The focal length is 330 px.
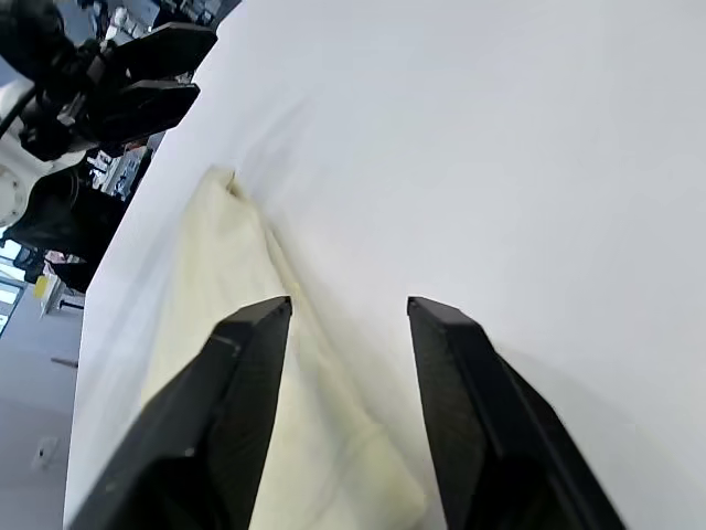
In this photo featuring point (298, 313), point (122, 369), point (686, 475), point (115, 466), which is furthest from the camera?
point (122, 369)

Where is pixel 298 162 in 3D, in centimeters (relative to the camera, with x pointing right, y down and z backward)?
(-4.4, -9.8, -27.1)

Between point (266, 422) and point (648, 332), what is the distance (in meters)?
0.105

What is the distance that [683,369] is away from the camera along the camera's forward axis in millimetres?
86

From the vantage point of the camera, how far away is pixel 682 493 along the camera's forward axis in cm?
7.8

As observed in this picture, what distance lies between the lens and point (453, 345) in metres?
0.067

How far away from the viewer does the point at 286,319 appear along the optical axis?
97 mm

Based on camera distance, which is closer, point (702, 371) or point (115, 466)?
point (115, 466)

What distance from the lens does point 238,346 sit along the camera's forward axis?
6.7 cm

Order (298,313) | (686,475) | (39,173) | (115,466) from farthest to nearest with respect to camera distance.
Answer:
(39,173), (298,313), (686,475), (115,466)

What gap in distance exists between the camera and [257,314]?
0.265 ft

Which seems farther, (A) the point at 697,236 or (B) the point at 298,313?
(B) the point at 298,313

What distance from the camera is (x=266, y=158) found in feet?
1.027

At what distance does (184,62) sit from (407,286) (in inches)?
9.54

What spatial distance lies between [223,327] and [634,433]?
0.108m

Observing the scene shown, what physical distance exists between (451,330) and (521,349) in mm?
55

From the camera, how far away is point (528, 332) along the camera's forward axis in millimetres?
112

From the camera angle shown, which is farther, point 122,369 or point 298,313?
point 122,369

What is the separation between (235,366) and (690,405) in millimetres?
110

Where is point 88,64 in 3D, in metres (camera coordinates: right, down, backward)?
(-0.179, -0.149, -0.224)

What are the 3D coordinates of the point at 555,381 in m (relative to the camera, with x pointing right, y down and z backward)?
(0.062, 0.030, -0.103)

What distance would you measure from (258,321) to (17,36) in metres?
0.270

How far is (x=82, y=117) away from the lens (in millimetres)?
228
